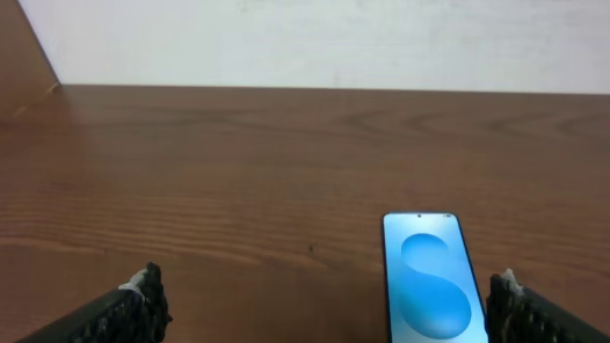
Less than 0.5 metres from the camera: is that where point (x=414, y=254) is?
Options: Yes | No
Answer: Yes
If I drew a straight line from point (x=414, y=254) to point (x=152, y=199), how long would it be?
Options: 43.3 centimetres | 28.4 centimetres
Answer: 28.4 centimetres
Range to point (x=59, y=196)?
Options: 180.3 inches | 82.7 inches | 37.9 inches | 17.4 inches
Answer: 17.4 inches
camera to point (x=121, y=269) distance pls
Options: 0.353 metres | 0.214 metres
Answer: 0.353 metres
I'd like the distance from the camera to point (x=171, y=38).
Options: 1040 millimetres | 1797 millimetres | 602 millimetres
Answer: 602 millimetres
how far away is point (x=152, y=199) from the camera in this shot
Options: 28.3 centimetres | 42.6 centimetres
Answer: 42.6 centimetres
